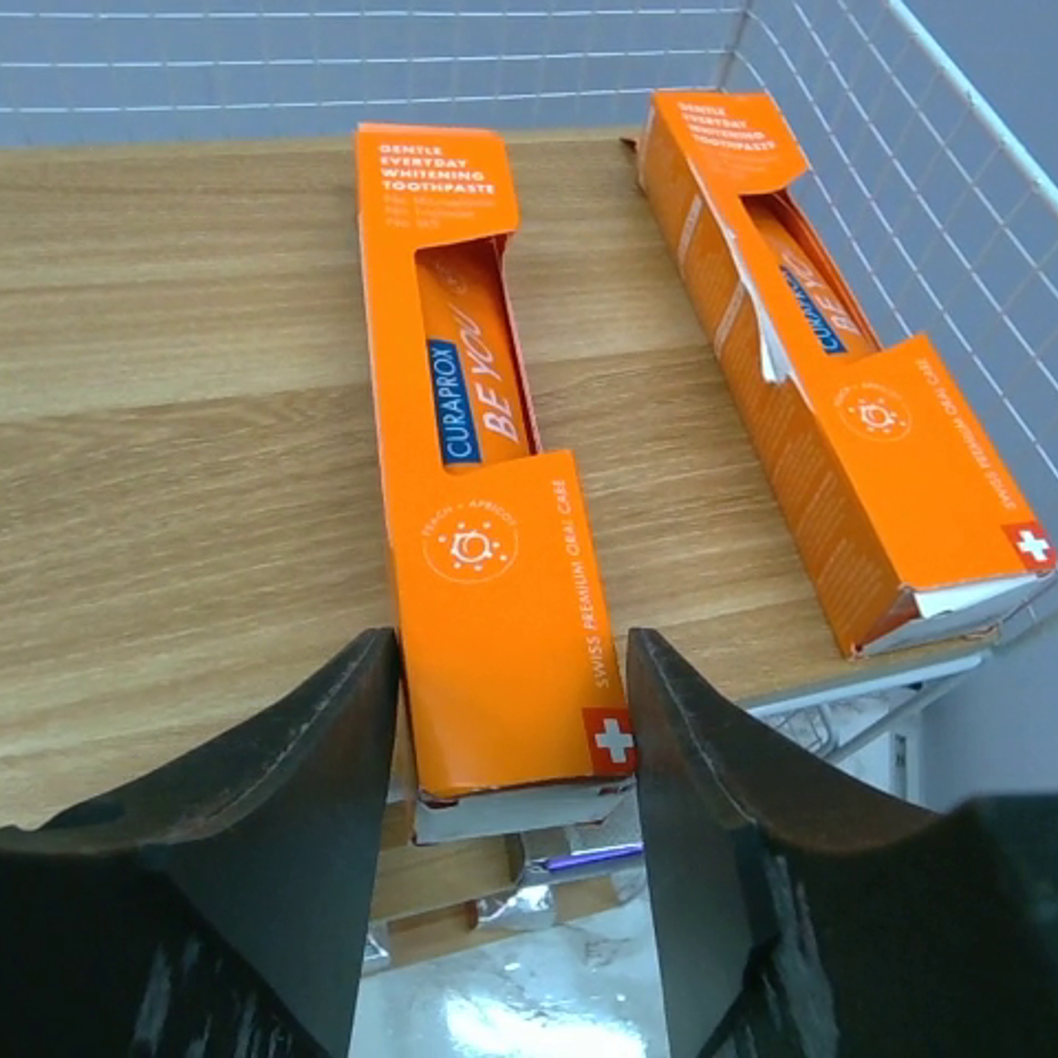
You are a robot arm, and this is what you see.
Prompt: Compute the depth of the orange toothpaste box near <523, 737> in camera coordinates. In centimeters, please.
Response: around 13 centimeters

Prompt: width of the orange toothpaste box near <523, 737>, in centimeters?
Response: around 3 centimeters

